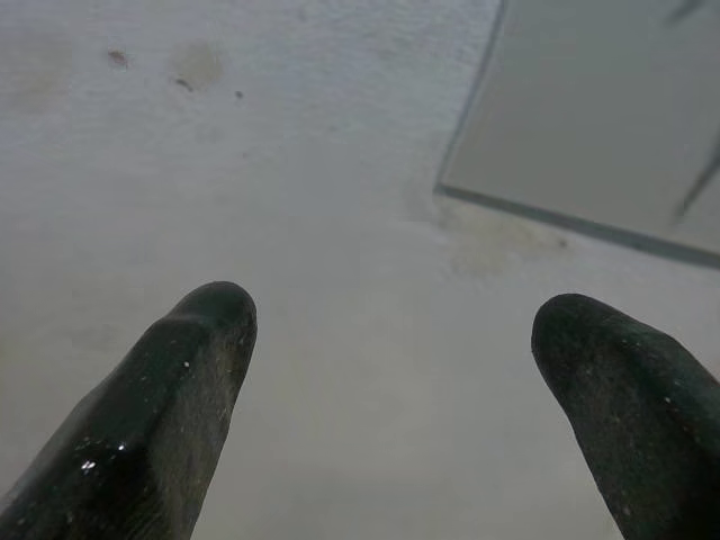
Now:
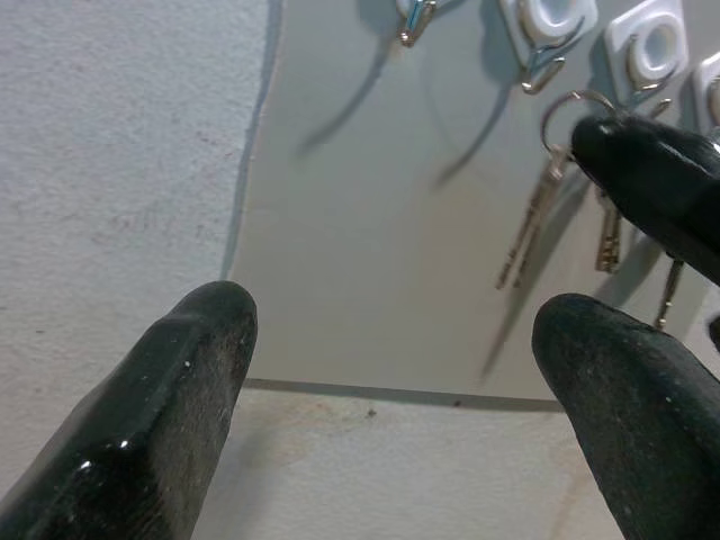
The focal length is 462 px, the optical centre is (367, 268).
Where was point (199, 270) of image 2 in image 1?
[453, 94]
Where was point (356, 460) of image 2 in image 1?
[542, 285]
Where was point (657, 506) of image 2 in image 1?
on the gripper
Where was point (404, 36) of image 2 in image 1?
out of view
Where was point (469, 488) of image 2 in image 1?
hidden
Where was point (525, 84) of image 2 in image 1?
out of view
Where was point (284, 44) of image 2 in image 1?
out of view
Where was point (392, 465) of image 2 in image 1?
hidden
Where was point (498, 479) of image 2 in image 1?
hidden
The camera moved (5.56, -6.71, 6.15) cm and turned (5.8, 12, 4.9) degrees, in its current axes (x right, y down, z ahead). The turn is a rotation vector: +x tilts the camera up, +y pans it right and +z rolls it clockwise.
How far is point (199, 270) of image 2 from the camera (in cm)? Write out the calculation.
Match in image 1: (453, 94)
Lens distortion: small
Without the rotation = (453, 94) rotated by (-5.8, -12, -4.9) degrees = (342, 145)
Disparity in x = 342 - 199 = 143 px
Pixels from centre = 342 - 367 = -25 px
Depth = (focal length · move right - pixels from centre · move ahead) / disparity = (462 · 5.56 - (-25) · 6.15) / 143 = (2568.72 - (-153.75)) / 143 = 2722.47 / 143 = 19.0 cm
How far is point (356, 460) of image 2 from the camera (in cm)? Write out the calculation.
Match in image 1: (542, 285)
Lens distortion: small
Without the rotation = (542, 285) rotated by (-5.8, -12, -4.9) degrees = (442, 320)
Disparity in y = 320 - 460 = -140 px
Pixels from centre = 320 - 268 = 52 px
Depth = (focal length · move down - pixels from centre · move ahead) / disparity = (462 · (-6.71) - 52 · 6.15) / (-140) = (-3100.02 - 319.8) / (-140) = -3419.82 / (-140) = 24.4 cm
